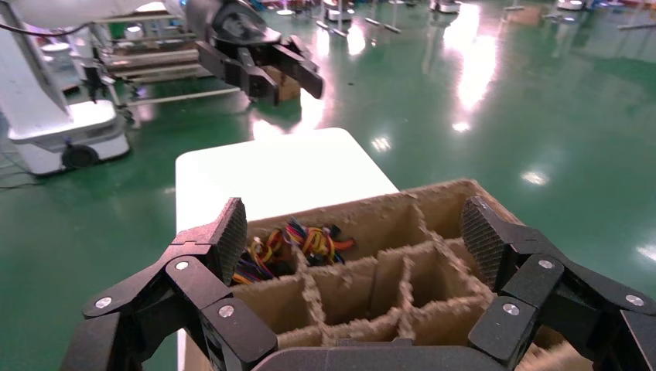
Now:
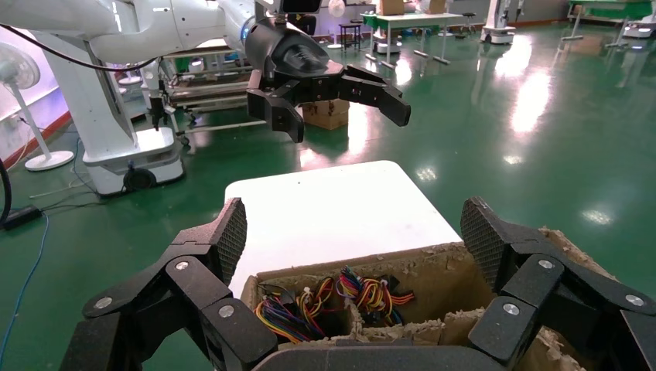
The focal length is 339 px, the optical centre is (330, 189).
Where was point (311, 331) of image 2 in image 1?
[261, 273]
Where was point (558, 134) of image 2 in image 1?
[499, 101]
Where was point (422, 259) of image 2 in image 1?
[360, 209]
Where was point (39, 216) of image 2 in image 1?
out of view
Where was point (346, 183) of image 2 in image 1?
[298, 150]
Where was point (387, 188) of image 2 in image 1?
[338, 153]
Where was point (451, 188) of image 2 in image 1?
[401, 153]
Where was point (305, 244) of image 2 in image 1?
[258, 209]
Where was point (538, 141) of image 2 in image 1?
[481, 108]
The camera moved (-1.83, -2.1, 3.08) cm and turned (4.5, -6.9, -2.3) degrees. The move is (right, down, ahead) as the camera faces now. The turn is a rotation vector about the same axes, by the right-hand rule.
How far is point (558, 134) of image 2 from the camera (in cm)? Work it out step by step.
Same point in image 1: (499, 101)
Lens distortion: small
Corrected for the turn = (499, 101) rotated by (-4.5, 6.9, 2.3) degrees = (553, 132)
Disparity in x = 553 - 558 = -5 px, too small to triangulate
Estimated depth ~ 227.1 cm
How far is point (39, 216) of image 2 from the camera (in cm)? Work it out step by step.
Same point in image 1: out of view, so can't triangulate
Estimated depth ~ 182.5 cm
